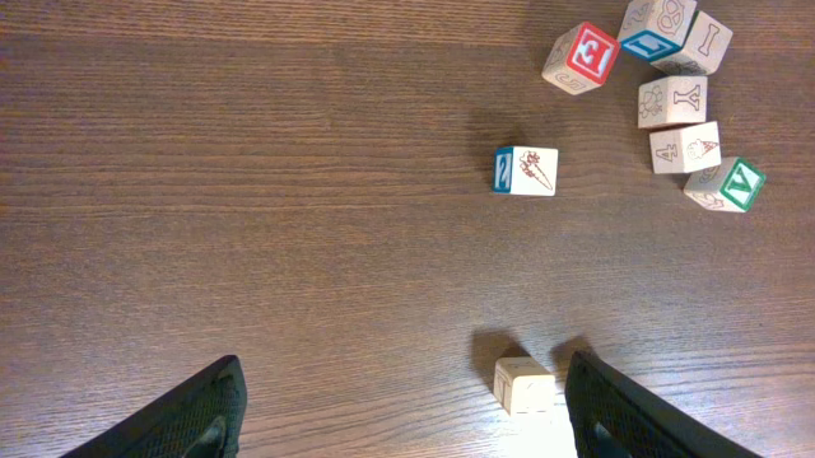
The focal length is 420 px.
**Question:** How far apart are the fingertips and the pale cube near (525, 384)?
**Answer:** roughly 20.9 cm

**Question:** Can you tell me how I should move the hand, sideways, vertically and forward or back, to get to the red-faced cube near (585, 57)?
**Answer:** right: 11.0 cm; up: 5.6 cm; forward: 20.8 cm

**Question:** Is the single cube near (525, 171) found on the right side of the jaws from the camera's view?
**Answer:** yep

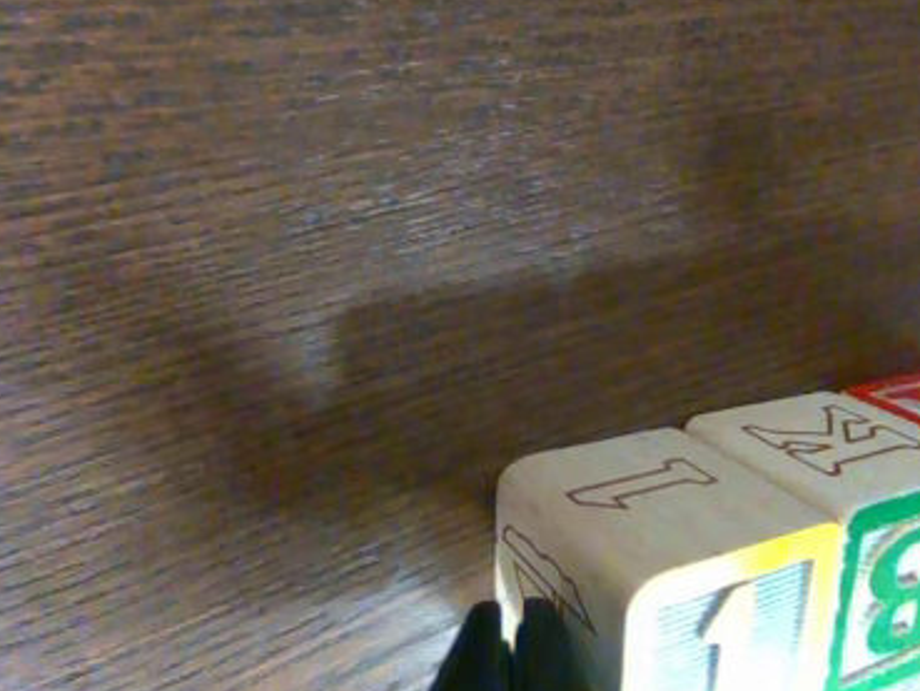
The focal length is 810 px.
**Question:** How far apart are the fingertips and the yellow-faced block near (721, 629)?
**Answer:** roughly 2.4 cm

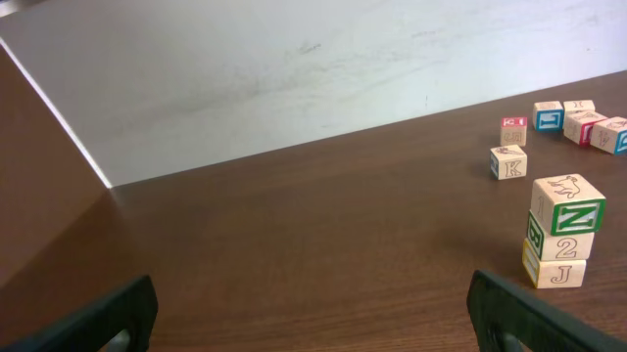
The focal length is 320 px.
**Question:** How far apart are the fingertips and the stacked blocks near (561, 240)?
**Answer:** roughly 22.1 cm

